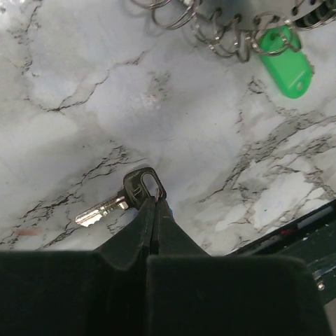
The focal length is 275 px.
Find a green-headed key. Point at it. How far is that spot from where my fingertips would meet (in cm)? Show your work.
Where the fingertips would meet: at (156, 205), depth ≈ 14.9 cm
Green-headed key: at (285, 63), depth ≈ 15.7 cm
Forward = object depth - fingertip depth = 15.7 - 14.9 = 0.8 cm
Right of the fingertips ≈ 7.4 cm
Down from the fingertips ≈ -8.1 cm
Distance = √(forward² + right² + down²) = √(0.8² + 7.4² + (-8.1)²) = 11.0 cm
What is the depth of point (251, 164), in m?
0.187
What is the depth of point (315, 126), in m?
0.194
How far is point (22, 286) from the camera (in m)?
0.031
